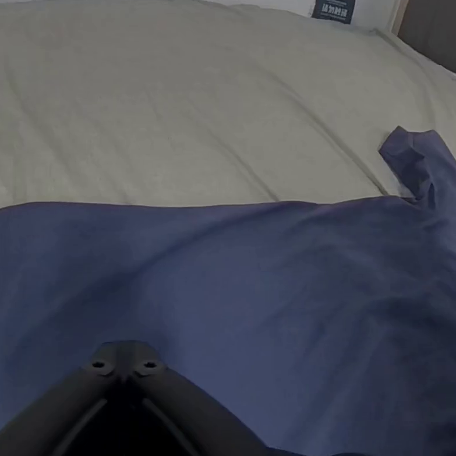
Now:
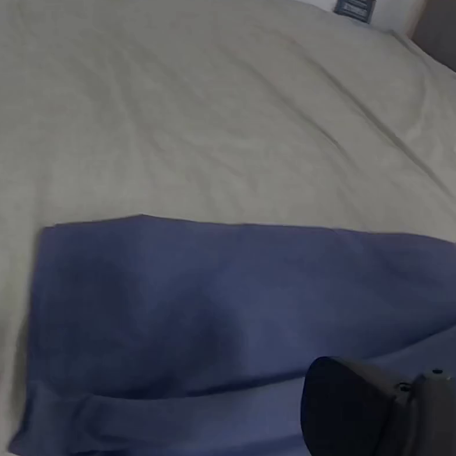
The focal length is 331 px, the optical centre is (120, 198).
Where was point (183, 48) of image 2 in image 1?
[131, 120]
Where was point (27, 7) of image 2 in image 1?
out of view
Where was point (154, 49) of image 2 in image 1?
[91, 130]
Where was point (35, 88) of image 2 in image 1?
out of view
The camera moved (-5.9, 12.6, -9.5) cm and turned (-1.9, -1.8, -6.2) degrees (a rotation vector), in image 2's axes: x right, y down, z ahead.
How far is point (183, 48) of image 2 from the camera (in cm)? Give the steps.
Same point in image 1: (131, 120)
Lens distortion: too large to triangulate
Estimated depth ≈ 45.7 cm
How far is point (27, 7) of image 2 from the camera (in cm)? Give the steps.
Same point in image 1: out of view, so can't triangulate
Estimated depth ≈ 54.7 cm
